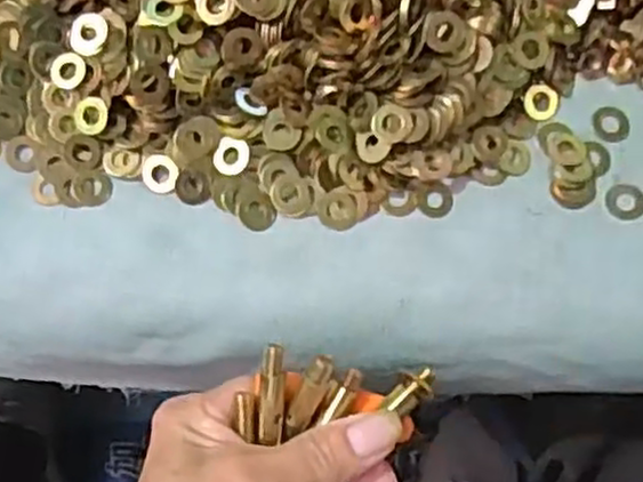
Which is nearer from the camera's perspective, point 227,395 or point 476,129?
point 227,395

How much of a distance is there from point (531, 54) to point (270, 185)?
12.7 cm

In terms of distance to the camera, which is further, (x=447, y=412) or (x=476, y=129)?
(x=447, y=412)

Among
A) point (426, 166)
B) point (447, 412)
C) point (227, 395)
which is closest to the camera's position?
point (227, 395)

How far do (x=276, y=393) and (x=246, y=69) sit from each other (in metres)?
0.148

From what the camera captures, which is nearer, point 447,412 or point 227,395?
point 227,395

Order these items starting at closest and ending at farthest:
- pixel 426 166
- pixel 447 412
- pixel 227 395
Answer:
pixel 227 395
pixel 426 166
pixel 447 412

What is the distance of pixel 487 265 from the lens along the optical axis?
375 mm

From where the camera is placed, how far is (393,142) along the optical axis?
37.1 cm

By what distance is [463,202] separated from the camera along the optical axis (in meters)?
0.384

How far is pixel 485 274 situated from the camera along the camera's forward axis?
37.3 centimetres

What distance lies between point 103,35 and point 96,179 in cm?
6.4

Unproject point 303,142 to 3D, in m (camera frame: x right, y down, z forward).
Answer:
(-0.010, -0.043, 0.374)

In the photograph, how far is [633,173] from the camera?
0.397m

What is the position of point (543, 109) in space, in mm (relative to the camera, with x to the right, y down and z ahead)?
(97, -59, 399)

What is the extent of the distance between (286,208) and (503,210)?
0.095 m

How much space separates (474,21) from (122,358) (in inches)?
8.47

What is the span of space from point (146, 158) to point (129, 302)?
0.066 m

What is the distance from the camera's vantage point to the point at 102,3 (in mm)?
373

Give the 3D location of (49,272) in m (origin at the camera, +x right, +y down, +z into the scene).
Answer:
(-0.119, 0.014, 0.351)

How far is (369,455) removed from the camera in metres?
0.296

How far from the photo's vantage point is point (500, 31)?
37.4 cm

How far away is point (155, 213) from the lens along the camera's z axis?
1.201 feet
